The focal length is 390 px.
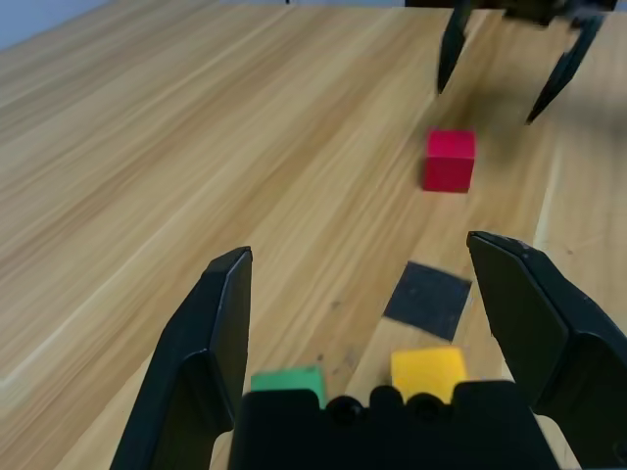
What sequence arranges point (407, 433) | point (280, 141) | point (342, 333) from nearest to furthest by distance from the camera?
point (407, 433) < point (342, 333) < point (280, 141)

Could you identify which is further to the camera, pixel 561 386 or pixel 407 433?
pixel 561 386

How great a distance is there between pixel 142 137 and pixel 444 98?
1.159ft

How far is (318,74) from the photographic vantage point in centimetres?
51.9

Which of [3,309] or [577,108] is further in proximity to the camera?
[577,108]

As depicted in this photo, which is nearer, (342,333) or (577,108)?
(342,333)

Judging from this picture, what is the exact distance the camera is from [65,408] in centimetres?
24.3

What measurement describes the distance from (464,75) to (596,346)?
18.82 inches

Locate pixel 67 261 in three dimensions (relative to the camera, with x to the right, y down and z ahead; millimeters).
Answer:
(-211, 21, 329)

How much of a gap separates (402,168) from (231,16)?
0.508 m

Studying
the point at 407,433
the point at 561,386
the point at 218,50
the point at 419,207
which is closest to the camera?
the point at 407,433

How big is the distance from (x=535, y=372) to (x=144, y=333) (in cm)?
26.0

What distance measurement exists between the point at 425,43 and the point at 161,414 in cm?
60.4

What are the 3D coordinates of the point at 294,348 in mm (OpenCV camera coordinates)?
(-13, 75, 263)

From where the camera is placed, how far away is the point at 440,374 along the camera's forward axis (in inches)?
7.91

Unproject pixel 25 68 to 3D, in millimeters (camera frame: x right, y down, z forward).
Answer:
(-453, -267, 605)

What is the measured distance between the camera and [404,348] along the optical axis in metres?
0.256

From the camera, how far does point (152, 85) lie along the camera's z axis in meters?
0.525

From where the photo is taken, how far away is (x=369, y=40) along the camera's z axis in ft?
1.878

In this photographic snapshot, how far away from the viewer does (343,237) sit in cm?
32.8

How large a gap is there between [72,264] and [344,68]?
1.330 ft

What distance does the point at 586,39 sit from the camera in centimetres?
27.9

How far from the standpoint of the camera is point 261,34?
2.033ft
